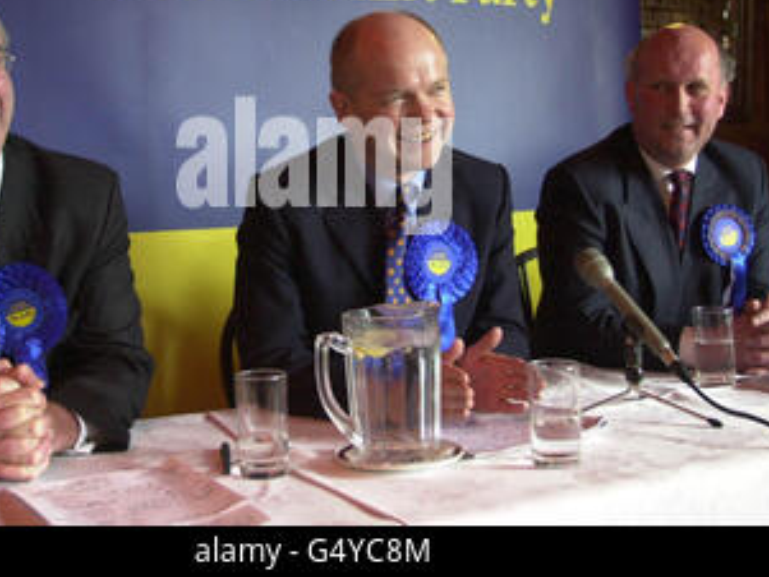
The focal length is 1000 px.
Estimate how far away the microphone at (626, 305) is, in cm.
152.1
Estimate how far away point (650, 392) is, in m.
1.69
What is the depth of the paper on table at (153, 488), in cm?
117.3
